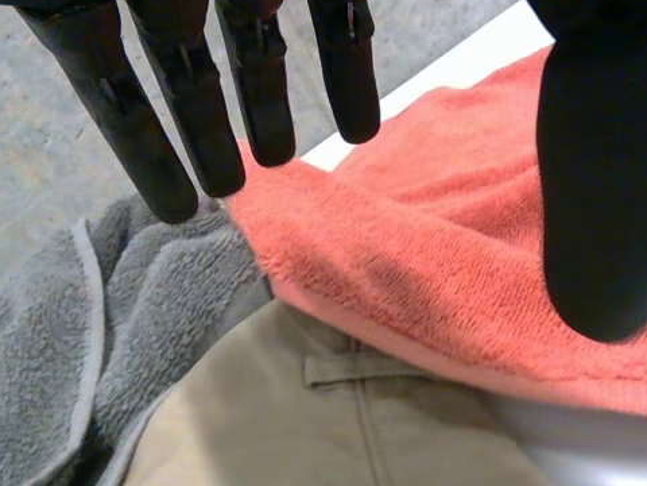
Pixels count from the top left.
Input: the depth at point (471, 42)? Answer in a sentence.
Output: From the viewpoint of this photo, point (471, 42) is 68.3 cm away.
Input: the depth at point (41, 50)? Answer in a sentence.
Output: From the viewpoint of this photo, point (41, 50) is 52.2 cm away.
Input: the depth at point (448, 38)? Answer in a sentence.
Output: From the viewpoint of this photo, point (448, 38) is 69.3 cm away.
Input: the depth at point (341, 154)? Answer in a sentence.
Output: From the viewpoint of this photo, point (341, 154) is 60.2 cm away.
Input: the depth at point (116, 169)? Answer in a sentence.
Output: From the viewpoint of this photo, point (116, 169) is 56.6 cm away.
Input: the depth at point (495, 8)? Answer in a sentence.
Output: From the viewpoint of this photo, point (495, 8) is 71.2 cm away.
